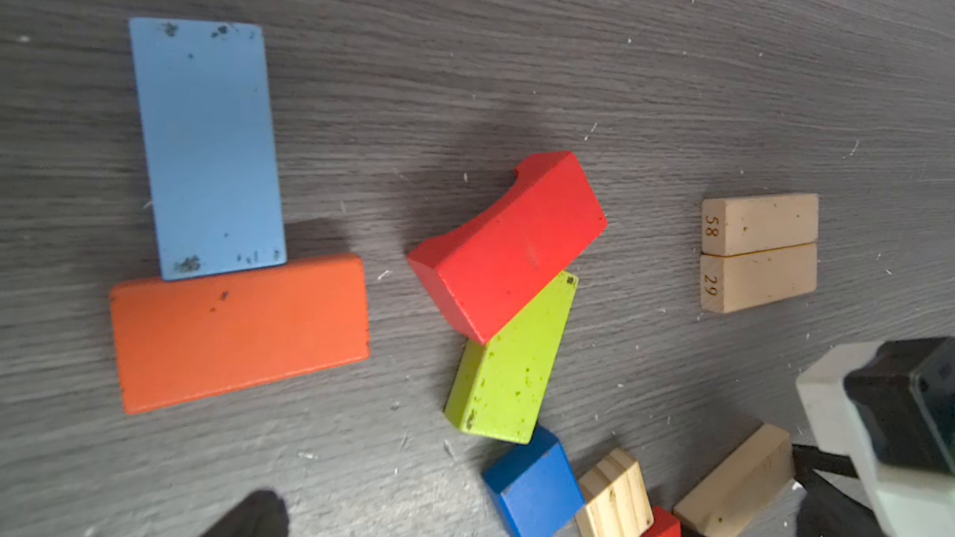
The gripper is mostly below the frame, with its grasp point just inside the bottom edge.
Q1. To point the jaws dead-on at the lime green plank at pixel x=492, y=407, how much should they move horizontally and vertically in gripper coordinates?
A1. left by 13mm / down by 48mm

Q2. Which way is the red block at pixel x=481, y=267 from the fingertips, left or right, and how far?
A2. left by 15mm

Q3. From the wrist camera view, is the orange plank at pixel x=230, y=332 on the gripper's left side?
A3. yes

